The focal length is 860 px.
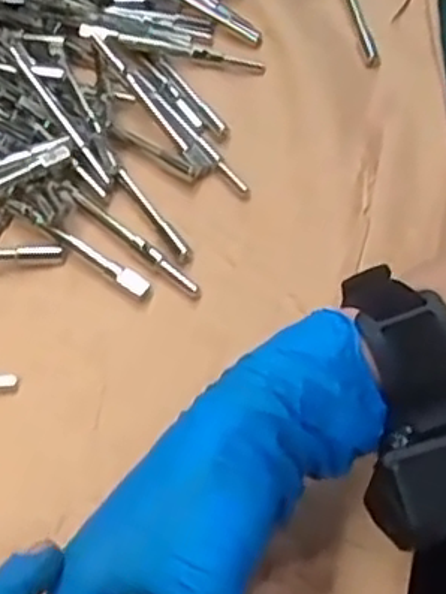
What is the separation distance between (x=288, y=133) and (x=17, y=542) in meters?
0.27

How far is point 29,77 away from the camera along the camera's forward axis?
47.9cm

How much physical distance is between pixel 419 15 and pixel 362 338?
12.21 inches

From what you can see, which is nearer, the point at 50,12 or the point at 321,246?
the point at 321,246

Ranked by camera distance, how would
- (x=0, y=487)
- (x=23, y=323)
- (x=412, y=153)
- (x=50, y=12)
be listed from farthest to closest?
(x=50, y=12), (x=412, y=153), (x=23, y=323), (x=0, y=487)

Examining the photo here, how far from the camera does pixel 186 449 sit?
29.6 centimetres

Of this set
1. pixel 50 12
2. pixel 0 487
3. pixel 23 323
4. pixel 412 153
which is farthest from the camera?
pixel 50 12

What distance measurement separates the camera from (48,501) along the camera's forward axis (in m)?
0.37

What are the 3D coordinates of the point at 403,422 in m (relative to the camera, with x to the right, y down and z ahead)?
(0.066, 0.046, 0.320)

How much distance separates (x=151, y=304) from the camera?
42.8cm

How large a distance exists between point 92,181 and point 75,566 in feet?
0.78

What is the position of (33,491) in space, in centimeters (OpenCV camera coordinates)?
(-8.0, 8.2, 37.3)

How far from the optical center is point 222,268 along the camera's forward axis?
44.2cm

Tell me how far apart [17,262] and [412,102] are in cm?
24.6

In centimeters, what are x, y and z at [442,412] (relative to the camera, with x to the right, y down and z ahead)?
(8.2, 4.3, 32.3)

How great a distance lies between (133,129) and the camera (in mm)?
488

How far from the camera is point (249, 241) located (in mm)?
450

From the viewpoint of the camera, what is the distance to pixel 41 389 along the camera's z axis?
1.329ft

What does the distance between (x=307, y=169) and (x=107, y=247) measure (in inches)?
4.70

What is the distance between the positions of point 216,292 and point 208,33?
19.2cm

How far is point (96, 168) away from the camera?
464mm

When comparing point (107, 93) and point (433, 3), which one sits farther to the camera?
point (433, 3)

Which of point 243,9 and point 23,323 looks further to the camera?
point 243,9
